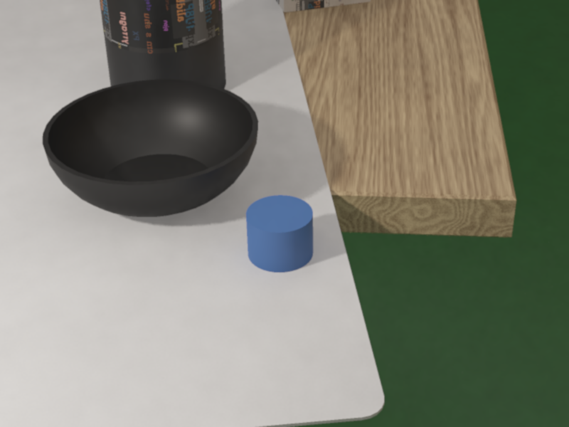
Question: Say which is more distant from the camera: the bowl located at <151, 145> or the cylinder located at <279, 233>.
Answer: The bowl

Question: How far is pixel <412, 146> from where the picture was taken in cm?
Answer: 60.0 cm

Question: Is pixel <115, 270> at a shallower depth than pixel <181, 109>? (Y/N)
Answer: Y

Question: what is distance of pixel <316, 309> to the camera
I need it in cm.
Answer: 47.3 cm

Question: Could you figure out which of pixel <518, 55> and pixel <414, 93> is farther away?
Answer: Pixel <518, 55>

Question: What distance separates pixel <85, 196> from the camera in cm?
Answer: 51.1 cm

